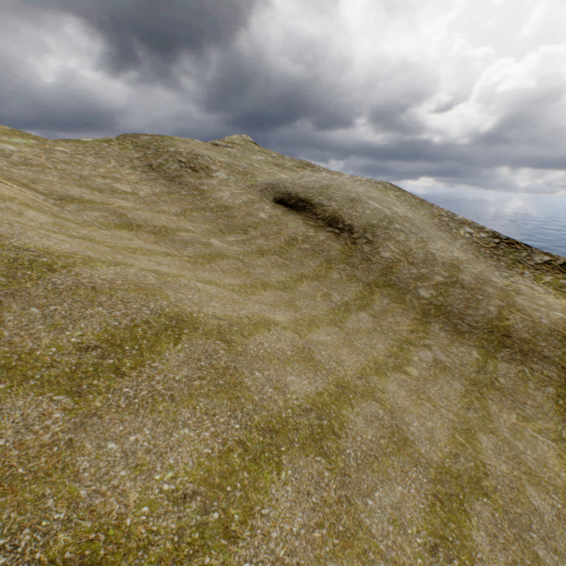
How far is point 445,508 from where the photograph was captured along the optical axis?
613cm

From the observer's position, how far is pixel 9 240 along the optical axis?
256 inches

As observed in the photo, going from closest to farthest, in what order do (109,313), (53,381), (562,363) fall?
(53,381), (109,313), (562,363)

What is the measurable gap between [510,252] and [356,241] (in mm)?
24837

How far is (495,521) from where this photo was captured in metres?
6.40

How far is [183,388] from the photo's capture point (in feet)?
17.6

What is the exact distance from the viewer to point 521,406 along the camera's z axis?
11094 mm

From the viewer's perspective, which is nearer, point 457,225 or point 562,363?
point 562,363

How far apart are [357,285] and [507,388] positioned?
801 cm

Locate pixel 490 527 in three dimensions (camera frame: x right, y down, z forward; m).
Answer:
(4.54, 5.36, 6.20)

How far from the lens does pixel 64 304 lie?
572 centimetres

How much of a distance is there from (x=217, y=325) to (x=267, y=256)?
10.1 m

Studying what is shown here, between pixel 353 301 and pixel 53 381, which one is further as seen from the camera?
pixel 353 301

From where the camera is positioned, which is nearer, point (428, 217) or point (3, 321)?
point (3, 321)

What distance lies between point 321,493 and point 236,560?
6.08ft

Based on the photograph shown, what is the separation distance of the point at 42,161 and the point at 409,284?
80.1ft

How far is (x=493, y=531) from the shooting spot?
613 cm

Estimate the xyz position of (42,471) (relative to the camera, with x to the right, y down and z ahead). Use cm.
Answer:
(-298, 234, 350)

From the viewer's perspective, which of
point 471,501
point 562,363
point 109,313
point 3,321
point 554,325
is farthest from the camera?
point 554,325

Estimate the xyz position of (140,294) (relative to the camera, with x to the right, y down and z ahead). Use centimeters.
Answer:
(-340, 26, 675)

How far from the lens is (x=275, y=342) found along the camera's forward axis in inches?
323

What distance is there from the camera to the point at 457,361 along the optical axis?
12.6m

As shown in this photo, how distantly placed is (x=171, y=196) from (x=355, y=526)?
20.9 metres
